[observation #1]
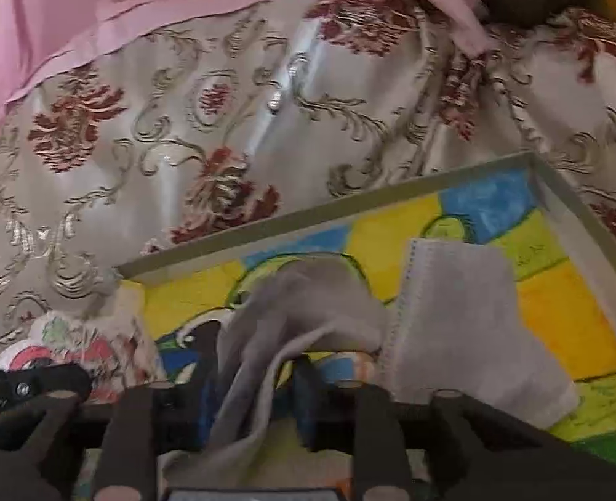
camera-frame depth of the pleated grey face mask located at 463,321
approximately 7 inches
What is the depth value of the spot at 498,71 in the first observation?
approximately 17 inches
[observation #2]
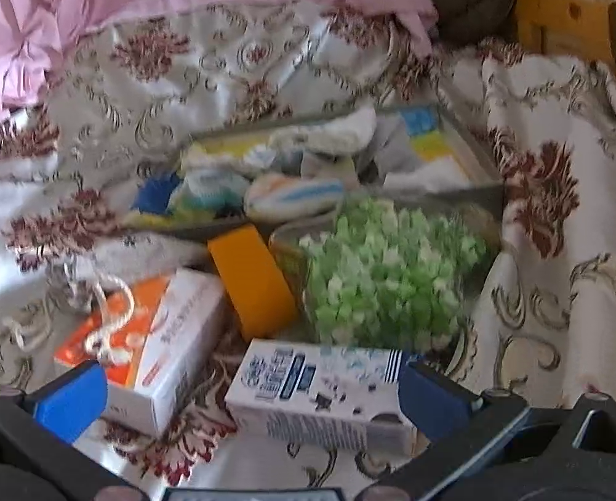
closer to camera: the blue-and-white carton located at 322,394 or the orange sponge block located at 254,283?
the blue-and-white carton
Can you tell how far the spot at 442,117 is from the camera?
approximately 22 inches
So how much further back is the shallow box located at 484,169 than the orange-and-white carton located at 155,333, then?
approximately 5 inches
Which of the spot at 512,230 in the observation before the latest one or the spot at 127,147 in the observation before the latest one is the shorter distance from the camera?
the spot at 512,230 in the observation before the latest one
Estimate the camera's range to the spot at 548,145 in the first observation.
approximately 13 inches
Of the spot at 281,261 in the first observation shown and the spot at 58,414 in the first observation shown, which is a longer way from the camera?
the spot at 281,261 in the first observation shown
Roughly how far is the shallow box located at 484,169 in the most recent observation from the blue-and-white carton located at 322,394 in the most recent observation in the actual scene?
approximately 11 inches
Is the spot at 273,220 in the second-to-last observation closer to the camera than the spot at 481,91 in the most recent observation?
yes
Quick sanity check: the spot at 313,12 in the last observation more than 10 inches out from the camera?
yes
